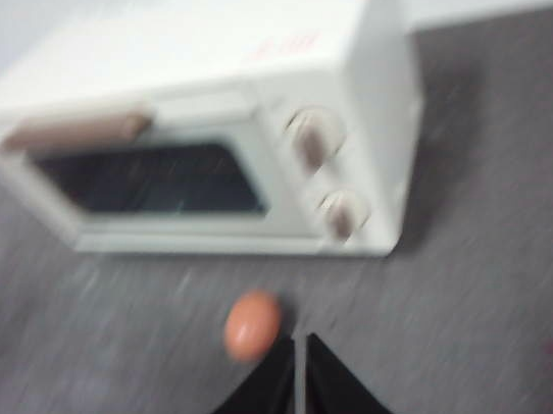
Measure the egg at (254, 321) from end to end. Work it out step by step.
Real span ≈ 6.0 cm
Endpoints: (235, 359), (269, 292)
Span in pixels = √((269 - 235)² + (359 - 292)²) = 75 px
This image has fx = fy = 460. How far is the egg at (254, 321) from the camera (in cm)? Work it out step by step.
Depth = focal length × real span / span in pixels = 460 × 6.0 / 75 = 36.8 cm
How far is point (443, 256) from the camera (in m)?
0.39
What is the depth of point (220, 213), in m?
0.41
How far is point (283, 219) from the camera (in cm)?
38.8
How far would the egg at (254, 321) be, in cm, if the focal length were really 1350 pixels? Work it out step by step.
Depth = focal length × real span / span in pixels = 1350 × 6.0 / 75 = 108.0 cm
